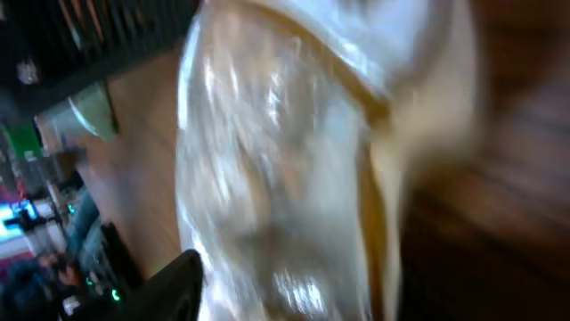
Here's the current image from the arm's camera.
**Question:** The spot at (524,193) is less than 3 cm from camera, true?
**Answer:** No

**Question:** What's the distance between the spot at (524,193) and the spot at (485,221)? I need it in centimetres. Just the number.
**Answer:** 1

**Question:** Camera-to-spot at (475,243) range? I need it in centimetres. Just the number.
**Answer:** 7

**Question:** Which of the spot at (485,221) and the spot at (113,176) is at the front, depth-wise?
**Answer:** spot at (485,221)

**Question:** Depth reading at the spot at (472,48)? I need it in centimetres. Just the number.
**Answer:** 6

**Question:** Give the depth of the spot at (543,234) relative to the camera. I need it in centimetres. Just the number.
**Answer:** 6

